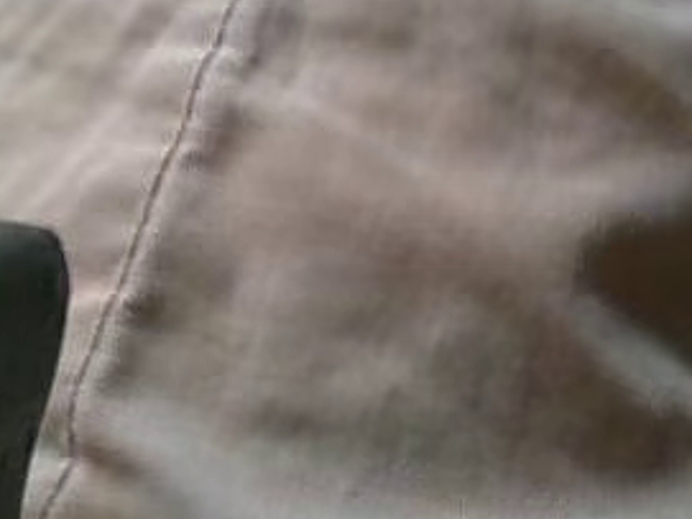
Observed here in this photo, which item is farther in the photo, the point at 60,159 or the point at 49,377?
the point at 60,159

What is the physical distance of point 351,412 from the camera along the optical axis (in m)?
0.116

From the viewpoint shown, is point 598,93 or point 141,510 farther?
point 598,93

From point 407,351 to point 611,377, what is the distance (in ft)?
0.087

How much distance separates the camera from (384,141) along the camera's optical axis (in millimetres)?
131

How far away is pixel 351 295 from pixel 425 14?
0.143 feet

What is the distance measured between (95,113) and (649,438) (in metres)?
0.084

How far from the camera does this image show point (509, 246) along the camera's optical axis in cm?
12.6

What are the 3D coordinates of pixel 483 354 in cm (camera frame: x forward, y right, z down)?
(12.0, 1.6, 1.1)

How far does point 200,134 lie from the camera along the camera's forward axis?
0.443ft

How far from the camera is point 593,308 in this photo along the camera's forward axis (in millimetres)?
126

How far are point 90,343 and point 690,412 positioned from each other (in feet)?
0.245

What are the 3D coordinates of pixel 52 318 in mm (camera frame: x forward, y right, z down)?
(98, -28, 6)

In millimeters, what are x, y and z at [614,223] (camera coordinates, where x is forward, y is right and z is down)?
(131, 35, -5)

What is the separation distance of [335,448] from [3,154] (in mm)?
63

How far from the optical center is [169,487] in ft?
0.367

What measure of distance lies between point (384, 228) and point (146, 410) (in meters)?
0.035

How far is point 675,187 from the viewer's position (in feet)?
0.453

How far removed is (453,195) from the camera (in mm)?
128

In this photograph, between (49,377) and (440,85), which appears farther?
(440,85)

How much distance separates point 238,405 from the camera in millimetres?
116
